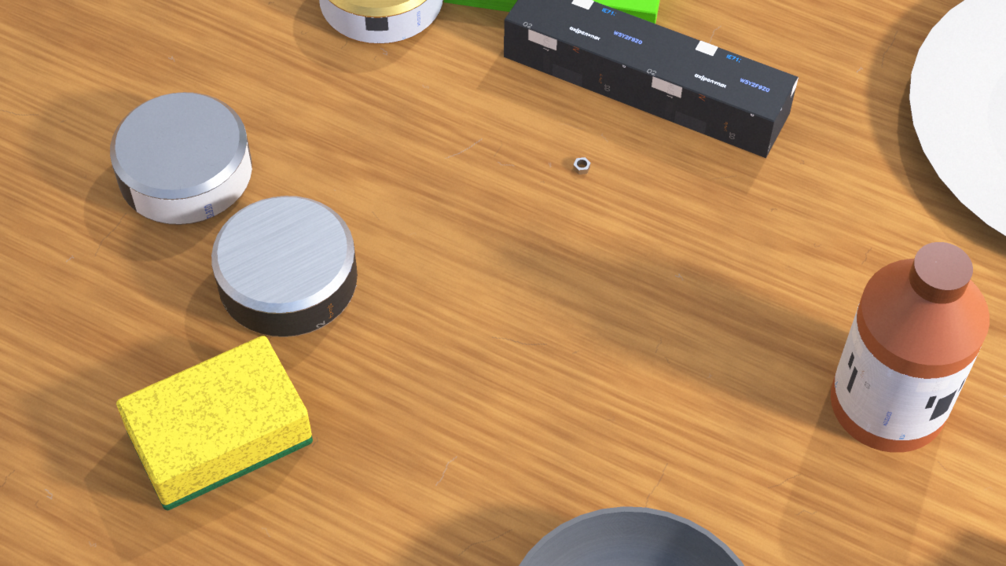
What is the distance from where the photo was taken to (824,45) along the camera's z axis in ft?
3.659

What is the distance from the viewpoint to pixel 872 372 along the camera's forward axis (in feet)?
2.923

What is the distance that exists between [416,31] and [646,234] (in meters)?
0.220

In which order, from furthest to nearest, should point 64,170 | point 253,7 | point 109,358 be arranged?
point 253,7 > point 64,170 > point 109,358

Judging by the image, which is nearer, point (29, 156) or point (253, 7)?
point (29, 156)

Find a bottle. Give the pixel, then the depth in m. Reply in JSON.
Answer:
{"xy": [910, 350], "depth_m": 0.862}

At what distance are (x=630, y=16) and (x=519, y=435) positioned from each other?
0.302m

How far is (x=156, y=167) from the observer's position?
1011 mm

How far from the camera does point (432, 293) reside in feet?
3.289

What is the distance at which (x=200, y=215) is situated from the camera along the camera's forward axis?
102.1cm

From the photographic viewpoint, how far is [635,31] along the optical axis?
107.1cm

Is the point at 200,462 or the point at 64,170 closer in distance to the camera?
the point at 200,462

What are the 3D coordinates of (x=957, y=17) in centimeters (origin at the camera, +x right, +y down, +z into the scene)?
(30.6, -17.9, 110.7)

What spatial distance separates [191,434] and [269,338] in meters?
0.098

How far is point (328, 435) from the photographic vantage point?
948 mm

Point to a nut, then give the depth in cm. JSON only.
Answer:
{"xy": [581, 162], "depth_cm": 105.6}

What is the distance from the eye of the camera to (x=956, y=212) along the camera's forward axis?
103.8 centimetres

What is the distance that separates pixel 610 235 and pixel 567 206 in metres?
0.035

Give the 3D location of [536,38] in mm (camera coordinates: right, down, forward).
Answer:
(22, -160, 1076)
